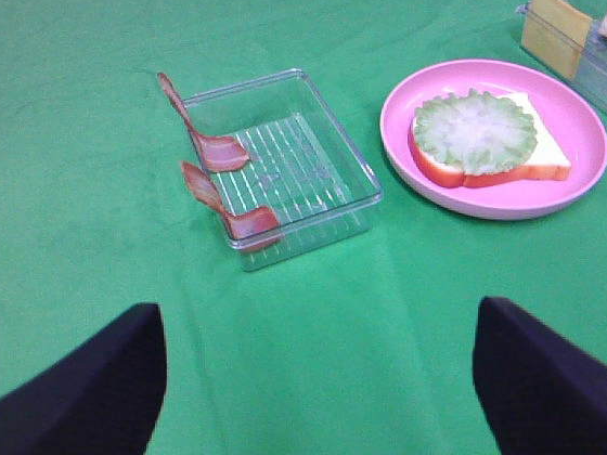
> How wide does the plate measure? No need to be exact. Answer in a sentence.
The real width of the plate is roughly 21 cm.
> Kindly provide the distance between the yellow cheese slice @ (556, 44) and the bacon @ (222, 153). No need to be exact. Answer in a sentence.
From the yellow cheese slice @ (556, 44) to the bacon @ (222, 153) it is 39 cm.
